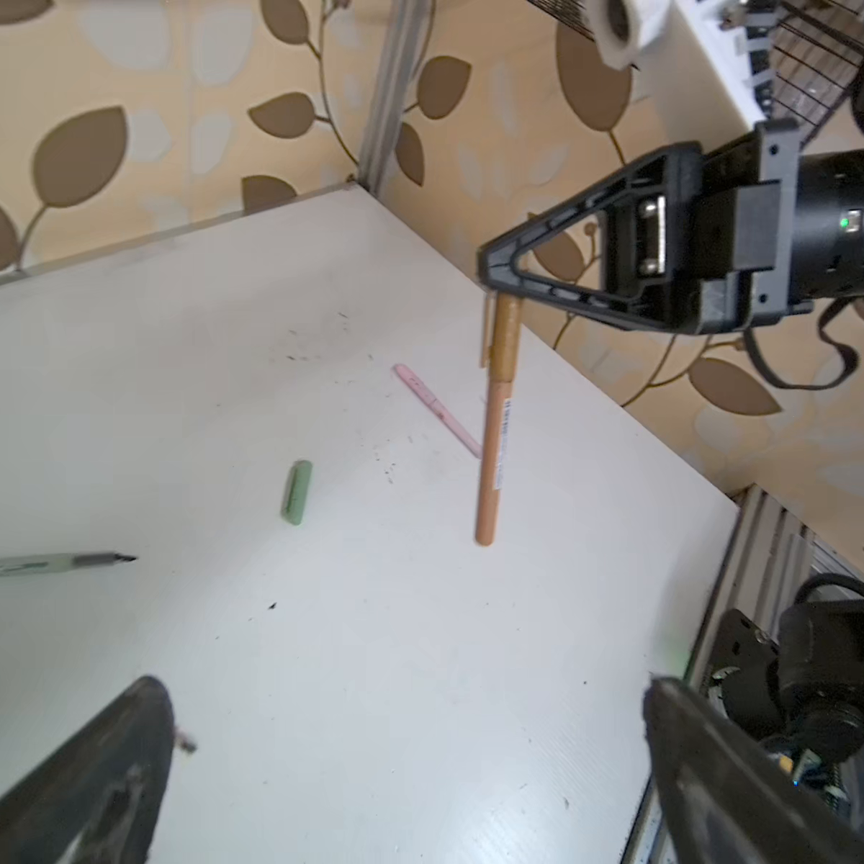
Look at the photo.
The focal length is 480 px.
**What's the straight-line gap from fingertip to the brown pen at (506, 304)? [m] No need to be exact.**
Approximately 0.16 m.

